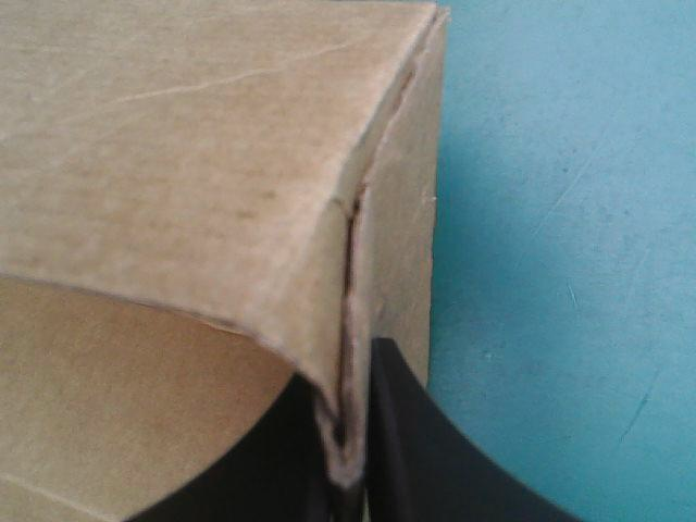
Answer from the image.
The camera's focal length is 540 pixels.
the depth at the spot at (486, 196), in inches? 9.7
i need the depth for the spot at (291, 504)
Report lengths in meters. 0.061
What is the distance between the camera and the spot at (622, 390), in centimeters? 23.3
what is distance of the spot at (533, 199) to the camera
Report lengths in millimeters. 241
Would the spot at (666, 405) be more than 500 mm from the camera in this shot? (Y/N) N
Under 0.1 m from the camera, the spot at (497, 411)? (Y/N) N
